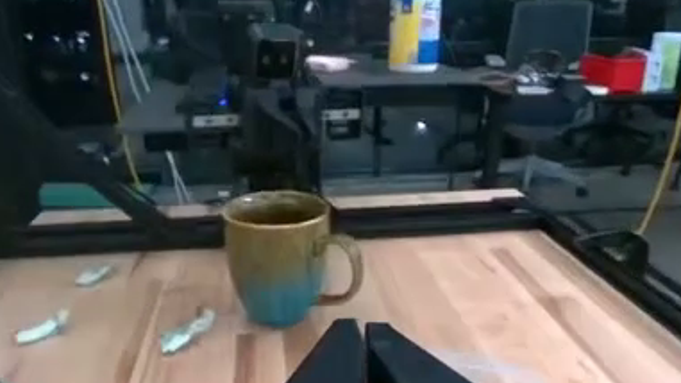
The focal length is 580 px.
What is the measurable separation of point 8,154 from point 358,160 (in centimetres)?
299.6

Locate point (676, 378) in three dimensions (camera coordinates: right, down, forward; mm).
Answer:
(278, 155, 476)

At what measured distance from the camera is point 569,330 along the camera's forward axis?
55.1 centimetres

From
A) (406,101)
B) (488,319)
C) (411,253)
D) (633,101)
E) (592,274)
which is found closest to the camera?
(488,319)

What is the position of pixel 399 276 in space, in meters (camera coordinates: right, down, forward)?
(0.068, 0.099, 0.666)

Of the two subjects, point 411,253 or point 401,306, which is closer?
point 401,306

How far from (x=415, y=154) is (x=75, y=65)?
218.1 centimetres

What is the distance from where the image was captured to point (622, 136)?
141.75 inches

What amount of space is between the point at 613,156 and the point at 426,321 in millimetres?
3449

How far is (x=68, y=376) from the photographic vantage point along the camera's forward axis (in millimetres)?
476

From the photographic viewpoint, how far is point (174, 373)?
48.2 cm

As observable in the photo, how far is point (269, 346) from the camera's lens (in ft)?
1.716

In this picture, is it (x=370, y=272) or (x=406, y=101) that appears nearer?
(x=370, y=272)

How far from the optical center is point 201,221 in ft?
2.612

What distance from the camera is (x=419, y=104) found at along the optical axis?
4.486ft

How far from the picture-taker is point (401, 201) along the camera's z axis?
93.4 cm

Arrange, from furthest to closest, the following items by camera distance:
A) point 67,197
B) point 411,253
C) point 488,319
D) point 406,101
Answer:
1. point 406,101
2. point 67,197
3. point 411,253
4. point 488,319

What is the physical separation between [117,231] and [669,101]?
2.481 metres

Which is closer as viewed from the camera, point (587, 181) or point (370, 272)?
point (370, 272)

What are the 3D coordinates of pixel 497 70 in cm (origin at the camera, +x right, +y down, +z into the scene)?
(81.9, -62.3, 312.6)

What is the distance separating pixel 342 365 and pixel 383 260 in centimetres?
63.5

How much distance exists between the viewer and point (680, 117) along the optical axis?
2.540m

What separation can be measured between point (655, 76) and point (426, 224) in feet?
7.042
